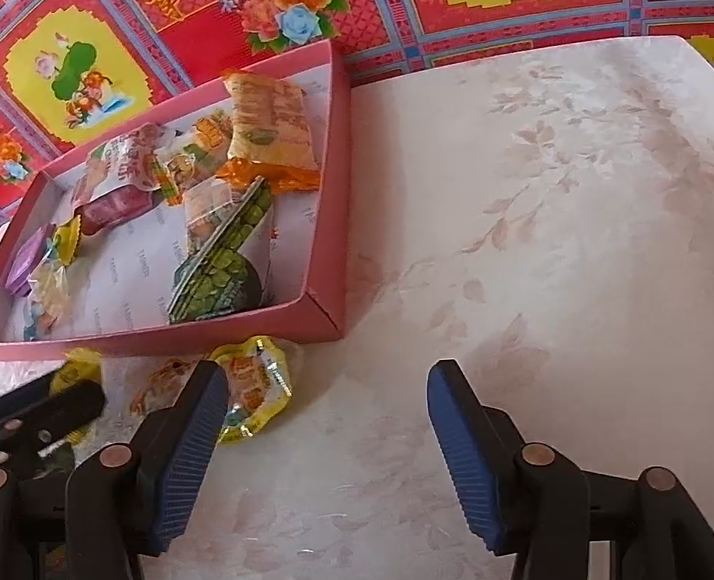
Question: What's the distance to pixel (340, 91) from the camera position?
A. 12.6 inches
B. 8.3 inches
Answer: B.

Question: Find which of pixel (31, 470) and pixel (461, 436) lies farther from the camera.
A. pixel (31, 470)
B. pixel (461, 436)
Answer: A.

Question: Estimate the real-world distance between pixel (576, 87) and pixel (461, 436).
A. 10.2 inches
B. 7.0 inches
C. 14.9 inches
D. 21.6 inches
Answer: B.

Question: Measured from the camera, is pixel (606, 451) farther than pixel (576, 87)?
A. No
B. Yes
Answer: A.

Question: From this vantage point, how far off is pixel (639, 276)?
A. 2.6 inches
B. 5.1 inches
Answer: B.

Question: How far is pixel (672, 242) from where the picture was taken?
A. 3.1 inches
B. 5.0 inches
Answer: B.

